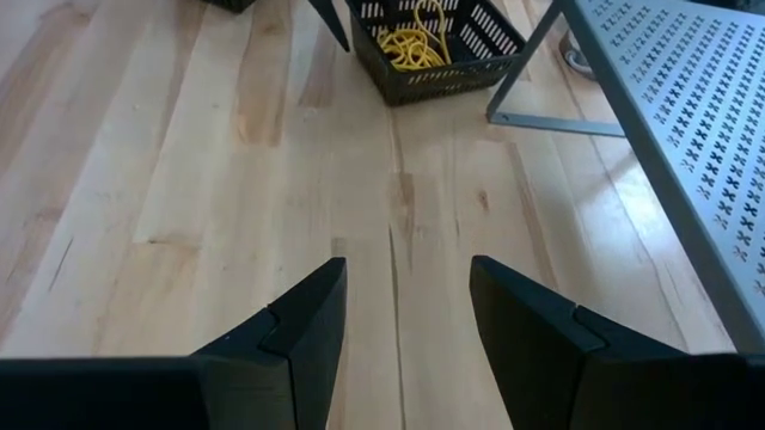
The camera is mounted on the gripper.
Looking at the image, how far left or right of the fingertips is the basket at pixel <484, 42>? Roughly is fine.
right by 10 cm
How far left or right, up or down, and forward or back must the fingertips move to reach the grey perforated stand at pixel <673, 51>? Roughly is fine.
right by 18 cm, up by 7 cm, forward by 18 cm
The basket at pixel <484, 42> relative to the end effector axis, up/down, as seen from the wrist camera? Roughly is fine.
up by 8 cm
